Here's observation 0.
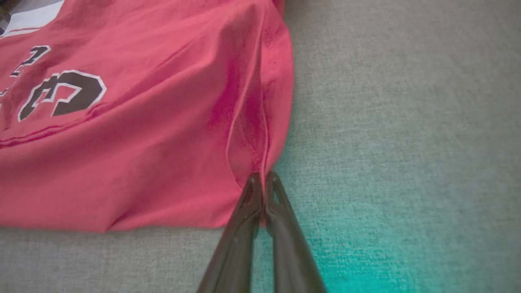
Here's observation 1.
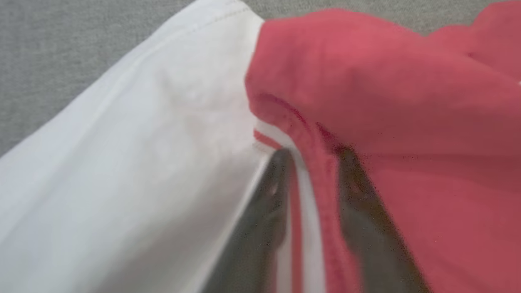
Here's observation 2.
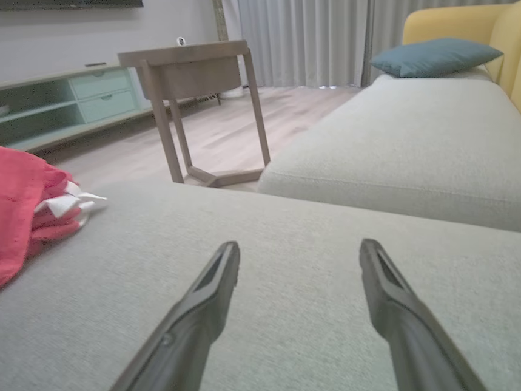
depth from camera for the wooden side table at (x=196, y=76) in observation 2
106 centimeters
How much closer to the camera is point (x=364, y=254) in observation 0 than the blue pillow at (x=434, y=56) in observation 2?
126 centimeters
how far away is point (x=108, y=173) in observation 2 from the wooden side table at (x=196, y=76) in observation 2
101 centimeters
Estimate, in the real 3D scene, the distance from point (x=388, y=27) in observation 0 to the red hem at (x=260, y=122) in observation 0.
11 centimeters
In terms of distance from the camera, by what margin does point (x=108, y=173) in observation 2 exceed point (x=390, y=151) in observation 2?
123 centimeters
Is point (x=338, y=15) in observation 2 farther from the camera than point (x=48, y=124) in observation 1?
yes
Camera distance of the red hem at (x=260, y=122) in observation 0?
11 centimeters
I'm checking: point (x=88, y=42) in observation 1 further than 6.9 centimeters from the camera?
yes
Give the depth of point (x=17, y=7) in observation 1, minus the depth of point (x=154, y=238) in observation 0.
4 centimeters
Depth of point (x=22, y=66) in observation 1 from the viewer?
13 centimeters
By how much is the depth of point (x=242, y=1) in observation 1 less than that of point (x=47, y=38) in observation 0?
4 centimeters
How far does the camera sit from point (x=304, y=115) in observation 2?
248 centimeters
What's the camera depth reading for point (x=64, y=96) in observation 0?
14 centimeters
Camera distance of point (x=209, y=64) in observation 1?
11 centimeters
